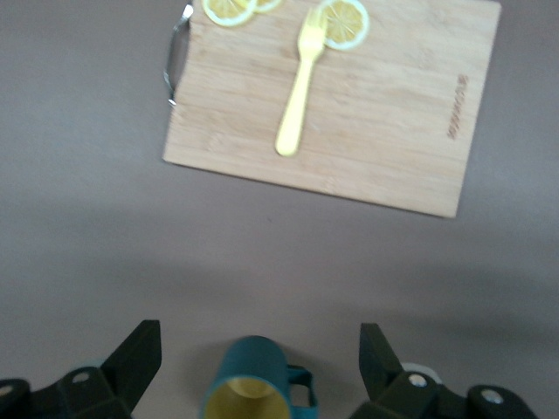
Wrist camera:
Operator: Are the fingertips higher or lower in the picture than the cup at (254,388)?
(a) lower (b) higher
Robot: b
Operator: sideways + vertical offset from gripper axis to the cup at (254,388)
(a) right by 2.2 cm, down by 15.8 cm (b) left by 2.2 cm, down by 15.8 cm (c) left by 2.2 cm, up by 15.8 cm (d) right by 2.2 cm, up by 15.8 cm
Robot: b
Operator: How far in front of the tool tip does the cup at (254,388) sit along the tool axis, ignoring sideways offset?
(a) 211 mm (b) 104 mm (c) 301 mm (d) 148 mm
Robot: a
